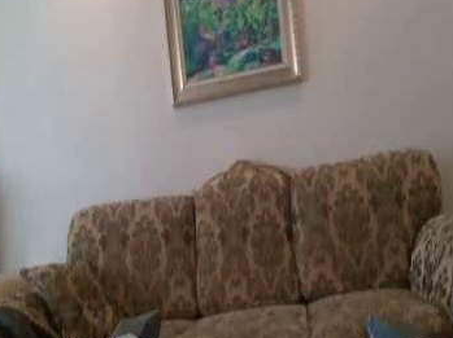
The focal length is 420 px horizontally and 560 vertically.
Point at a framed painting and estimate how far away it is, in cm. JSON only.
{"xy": [229, 3], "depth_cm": 259.9}
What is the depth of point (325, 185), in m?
2.21
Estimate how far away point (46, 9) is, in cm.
277.7
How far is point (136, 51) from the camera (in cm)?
268.6
